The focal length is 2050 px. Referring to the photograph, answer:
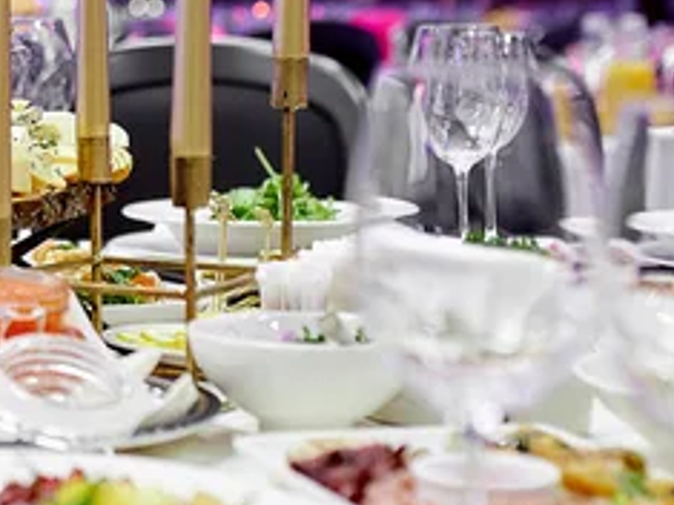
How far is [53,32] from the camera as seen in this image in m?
2.18

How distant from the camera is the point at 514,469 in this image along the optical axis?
1077 millimetres

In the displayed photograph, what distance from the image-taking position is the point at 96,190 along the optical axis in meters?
1.51

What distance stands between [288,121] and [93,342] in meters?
0.34

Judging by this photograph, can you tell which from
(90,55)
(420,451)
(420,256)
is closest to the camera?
(420,256)

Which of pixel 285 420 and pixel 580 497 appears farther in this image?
pixel 285 420

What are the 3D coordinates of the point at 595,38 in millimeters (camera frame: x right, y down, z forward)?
(978, -813, 7865)

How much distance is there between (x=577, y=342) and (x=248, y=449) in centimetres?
29

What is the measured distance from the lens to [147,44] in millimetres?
3160

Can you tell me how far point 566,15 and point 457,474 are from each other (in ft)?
28.9

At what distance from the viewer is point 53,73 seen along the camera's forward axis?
2.13 meters

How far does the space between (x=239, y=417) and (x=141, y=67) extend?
1763 mm

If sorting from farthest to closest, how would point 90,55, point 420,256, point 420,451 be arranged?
1. point 90,55
2. point 420,451
3. point 420,256

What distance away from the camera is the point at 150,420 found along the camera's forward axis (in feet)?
4.19

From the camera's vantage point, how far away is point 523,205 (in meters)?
1.71

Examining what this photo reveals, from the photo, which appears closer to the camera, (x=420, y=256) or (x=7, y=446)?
(x=420, y=256)

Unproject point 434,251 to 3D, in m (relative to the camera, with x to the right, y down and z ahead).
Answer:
(0.04, 0.00, 0.93)

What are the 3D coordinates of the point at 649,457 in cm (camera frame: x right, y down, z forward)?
(19, 13, 128)

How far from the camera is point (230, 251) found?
1968mm

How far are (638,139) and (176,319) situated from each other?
70cm

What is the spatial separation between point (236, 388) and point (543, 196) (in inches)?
23.7

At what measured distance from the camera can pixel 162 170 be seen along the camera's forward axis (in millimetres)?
3199
